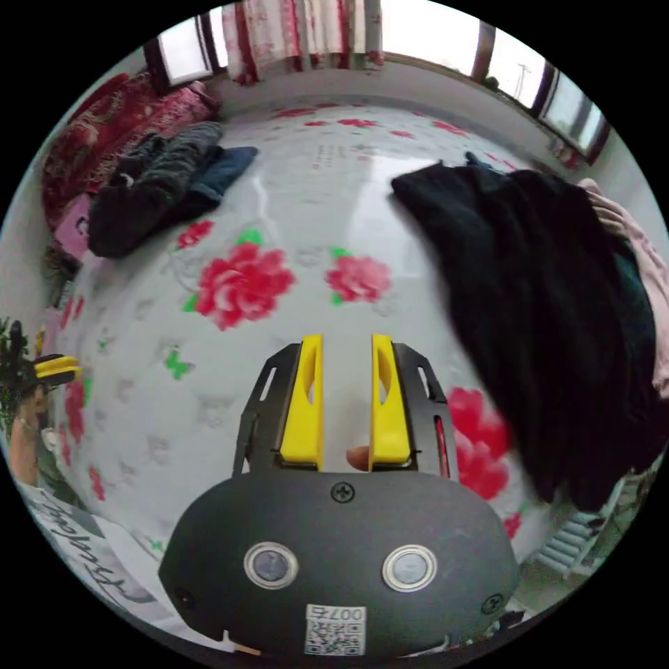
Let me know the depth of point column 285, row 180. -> 31.3 centimeters
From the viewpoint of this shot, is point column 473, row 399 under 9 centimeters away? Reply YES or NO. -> NO
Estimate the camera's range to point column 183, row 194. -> 24.0 centimeters
